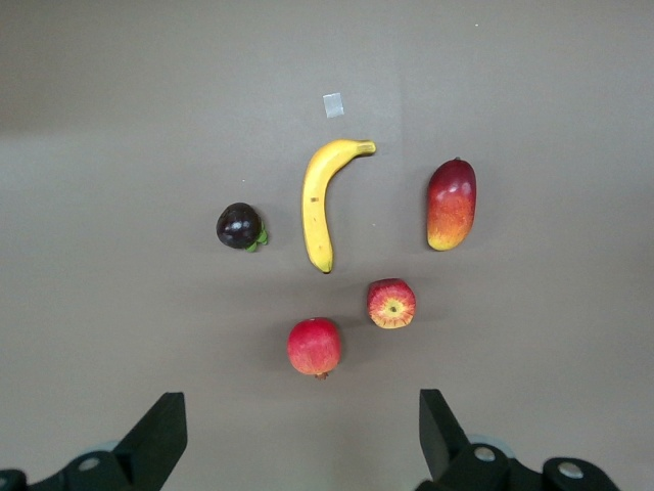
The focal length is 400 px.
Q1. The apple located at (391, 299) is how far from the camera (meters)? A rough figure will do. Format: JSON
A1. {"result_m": 0.53}

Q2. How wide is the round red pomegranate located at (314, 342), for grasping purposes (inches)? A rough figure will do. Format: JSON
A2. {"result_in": 3}

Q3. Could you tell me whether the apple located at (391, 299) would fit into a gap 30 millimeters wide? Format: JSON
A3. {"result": false}

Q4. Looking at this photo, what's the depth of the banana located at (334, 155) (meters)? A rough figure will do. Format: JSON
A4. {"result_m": 0.52}

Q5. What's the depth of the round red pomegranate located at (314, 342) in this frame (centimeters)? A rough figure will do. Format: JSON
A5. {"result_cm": 54}

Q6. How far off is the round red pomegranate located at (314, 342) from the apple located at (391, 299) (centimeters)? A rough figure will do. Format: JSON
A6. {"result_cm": 12}

